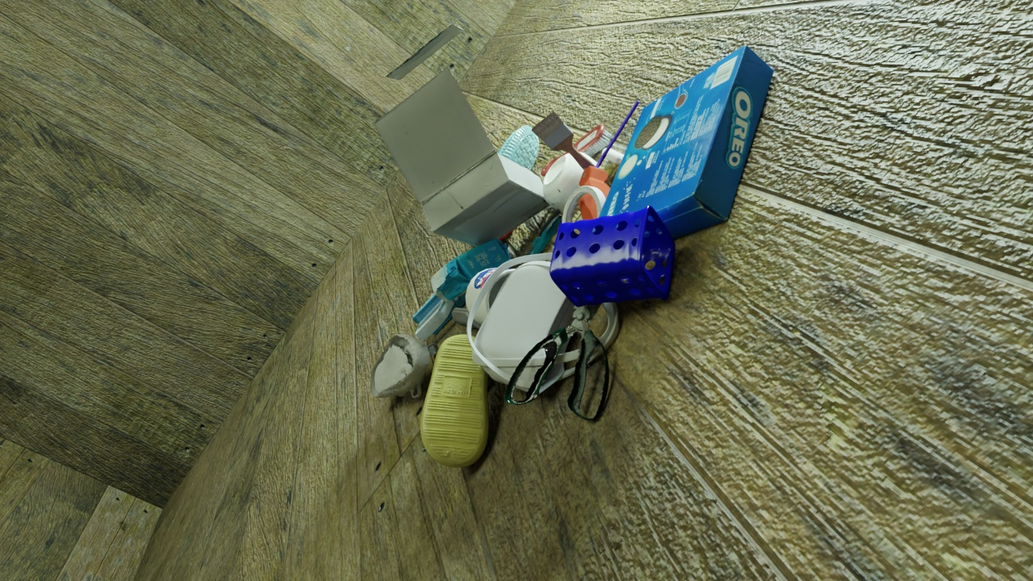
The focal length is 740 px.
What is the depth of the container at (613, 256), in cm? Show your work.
Endpoints: (551, 256), (674, 256)
Physical size: about 13.9 cm
Apparent size = 674 - 551 = 123 px
Distance from the camera = focal length * physical size / apparent size = 740 * 13.9 / 123 = 83.6 cm
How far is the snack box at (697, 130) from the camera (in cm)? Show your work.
Endpoints: (737, 49), (677, 238)
Physical size: about 24.9 cm
Apparent size = sqrt((737 - 677)^2 + (238 - 49)^2) = 198 px
Distance from the camera = focal length * physical size / apparent size = 740 * 24.9 / 198 = 93.1 cm
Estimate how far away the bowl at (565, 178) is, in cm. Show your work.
Endpoints: (575, 159), (545, 201)
Physical size: about 8.5 cm
Apparent size = sqrt((575 - 545)^2 + (201 - 159)^2) = 52 px
Distance from the camera = focal length * physical size / apparent size = 740 * 8.5 / 52 = 121.0 cm
